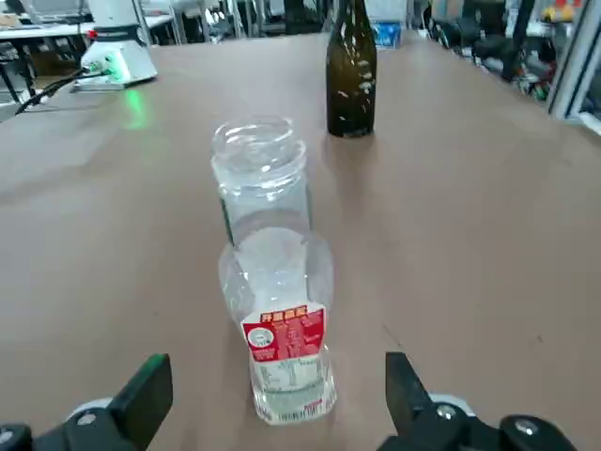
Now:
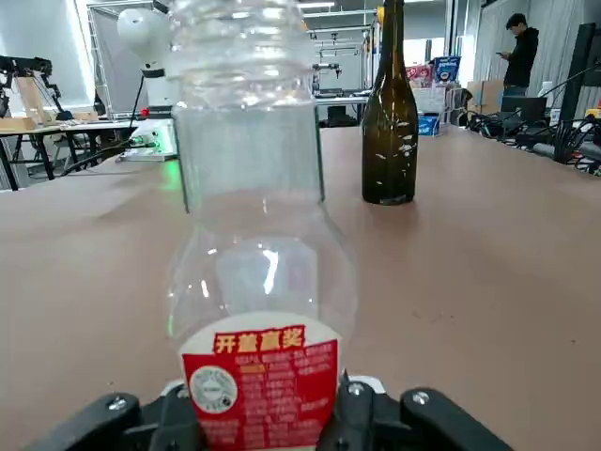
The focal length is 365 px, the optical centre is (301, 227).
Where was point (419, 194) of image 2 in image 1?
[377, 124]
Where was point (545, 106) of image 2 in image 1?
[503, 8]
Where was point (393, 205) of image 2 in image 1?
[355, 138]
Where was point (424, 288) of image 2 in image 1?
[379, 222]
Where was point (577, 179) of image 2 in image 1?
[515, 103]
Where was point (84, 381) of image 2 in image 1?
[130, 317]
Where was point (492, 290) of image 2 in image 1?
[430, 220]
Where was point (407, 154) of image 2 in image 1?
[366, 91]
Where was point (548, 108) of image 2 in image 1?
[507, 9]
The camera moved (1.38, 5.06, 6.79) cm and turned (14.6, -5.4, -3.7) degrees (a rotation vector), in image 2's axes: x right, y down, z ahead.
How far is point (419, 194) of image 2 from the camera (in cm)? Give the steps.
In image 1: (377, 124)
Lens distortion: small
Without the rotation = (377, 124) rotated by (-14.6, 5.4, 3.7) degrees = (414, 224)
Shift in y = 224 - 194 = 30 px
Pixels from centre = 224 - 227 = -3 px
Depth = (focal length * move down - pixels from centre * move ahead) / shift = (365 * 5.06 - (-3) * 6.79) / 30 = (1846.9 - (-20.37)) / 30 = 1867.27 / 30 = 62.2 cm
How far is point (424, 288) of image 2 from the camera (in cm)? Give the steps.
In image 1: (379, 222)
Lens distortion: small
Without the rotation = (379, 222) rotated by (-14.6, 5.4, 3.7) degrees = (416, 324)
Shift in y = 324 - 288 = 36 px
Pixels from centre = 324 - 227 = 97 px
Depth = (focal length * move down - pixels from centre * move ahead) / shift = (365 * 5.06 - 97 * 6.79) / 36 = (1846.9 - 658.63) / 36 = 1188.27 / 36 = 33.0 cm
